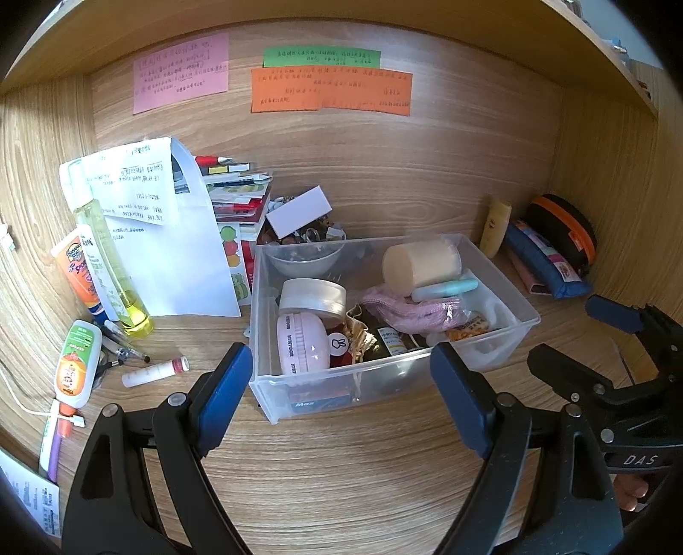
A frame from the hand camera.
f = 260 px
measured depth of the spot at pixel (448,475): 15 cm
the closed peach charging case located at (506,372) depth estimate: no closed peach charging case in view
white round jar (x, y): (312,297)
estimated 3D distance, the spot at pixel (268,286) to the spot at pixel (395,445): 21 cm
